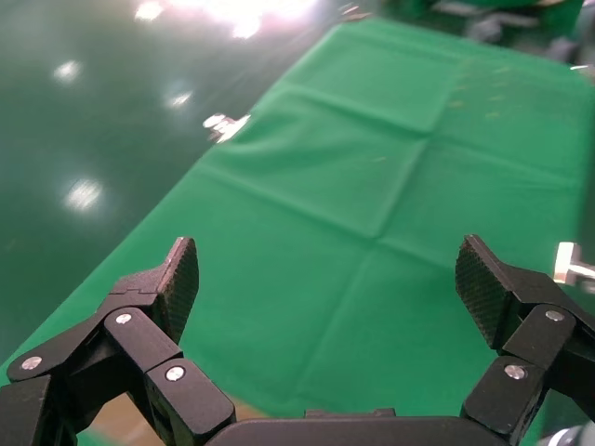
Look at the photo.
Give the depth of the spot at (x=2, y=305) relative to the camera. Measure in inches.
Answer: Estimated at 19.8 inches.
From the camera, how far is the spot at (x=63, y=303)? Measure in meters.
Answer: The spot at (x=63, y=303) sits about 0.500 meters away.
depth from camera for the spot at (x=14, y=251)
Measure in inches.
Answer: The depth is 21.5 inches.
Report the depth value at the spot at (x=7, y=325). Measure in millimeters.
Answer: Looks like 491 millimeters.
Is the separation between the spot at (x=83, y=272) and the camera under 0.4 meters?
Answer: No.
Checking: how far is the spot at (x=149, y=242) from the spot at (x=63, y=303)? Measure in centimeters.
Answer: Best guess: 12.6 centimeters.
